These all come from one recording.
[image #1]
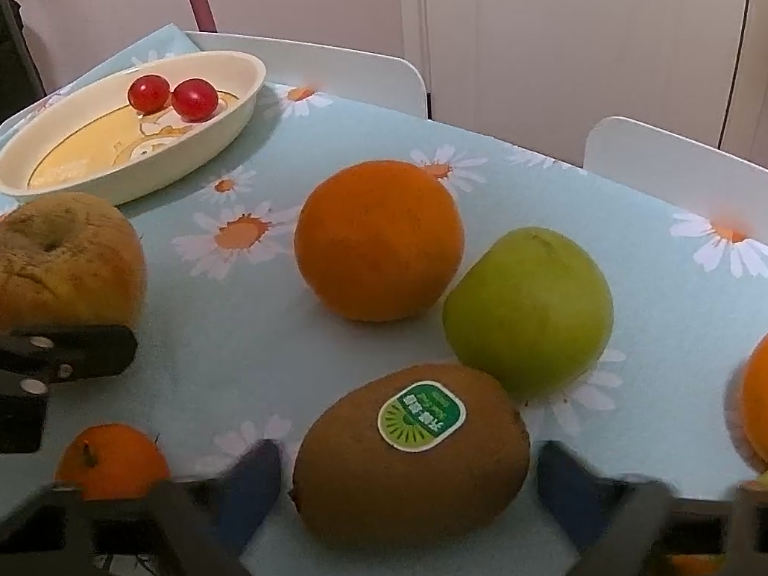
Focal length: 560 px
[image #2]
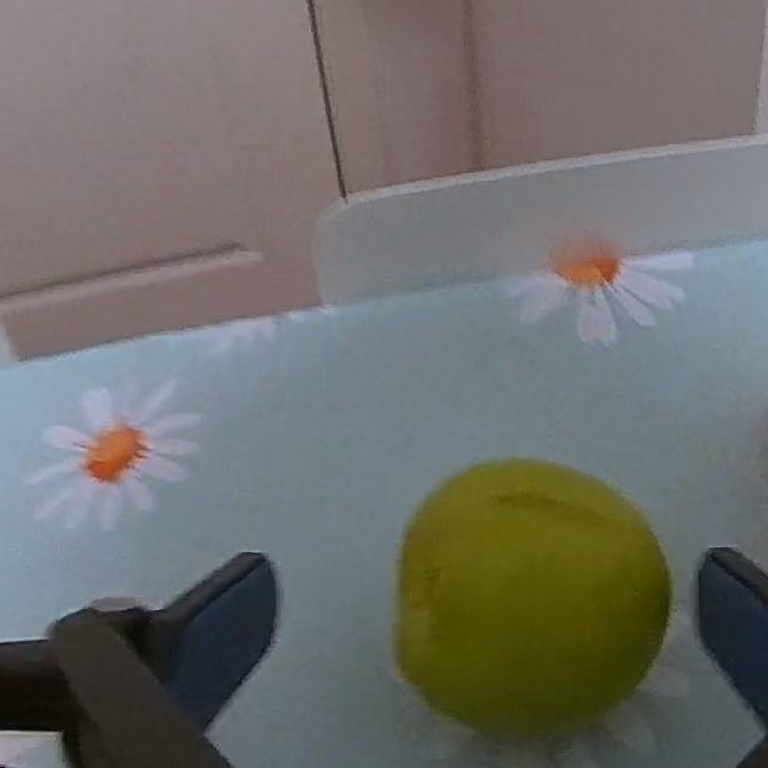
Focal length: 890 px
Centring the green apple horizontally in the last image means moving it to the left.
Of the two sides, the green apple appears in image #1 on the right.
